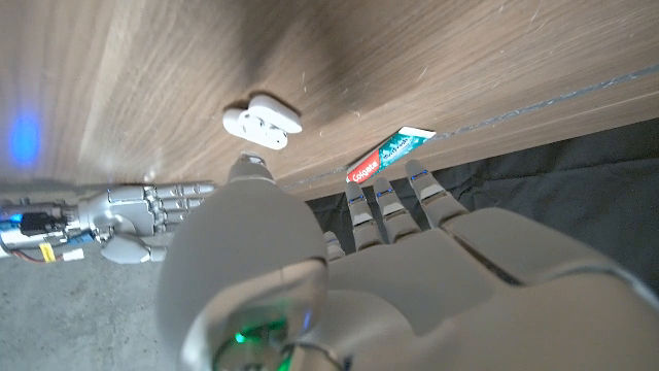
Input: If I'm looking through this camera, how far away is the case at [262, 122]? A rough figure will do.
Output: Approx. 204 mm.
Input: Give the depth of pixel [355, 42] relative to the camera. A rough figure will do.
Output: Approx. 148 mm.
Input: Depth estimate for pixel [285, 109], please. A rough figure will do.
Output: Approx. 209 mm.
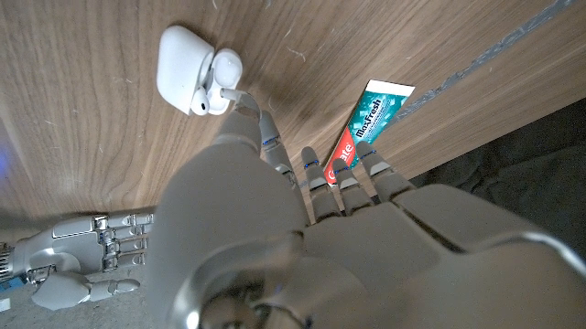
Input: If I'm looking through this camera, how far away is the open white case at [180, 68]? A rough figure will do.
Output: Approx. 142 mm.
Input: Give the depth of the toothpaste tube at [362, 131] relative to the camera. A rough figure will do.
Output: Approx. 252 mm.
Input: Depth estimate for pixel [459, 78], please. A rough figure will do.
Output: Approx. 231 mm.
